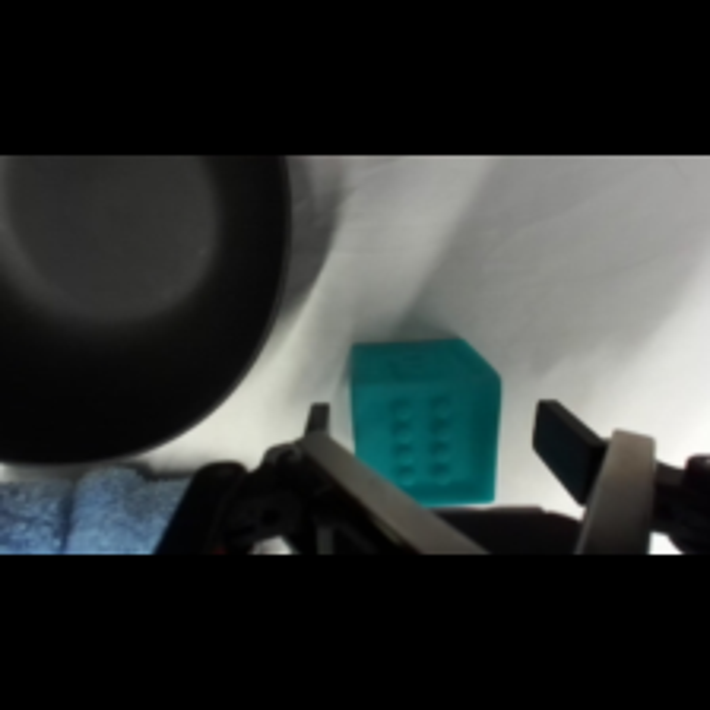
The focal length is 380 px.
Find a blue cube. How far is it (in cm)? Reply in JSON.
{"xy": [426, 419], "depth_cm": 13.8}
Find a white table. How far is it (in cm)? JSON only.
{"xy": [603, 271], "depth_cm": 17.4}
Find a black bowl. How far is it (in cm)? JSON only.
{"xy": [134, 293], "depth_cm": 17.3}
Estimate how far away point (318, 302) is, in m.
0.176
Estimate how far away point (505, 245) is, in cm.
17.1
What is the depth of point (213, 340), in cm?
15.6
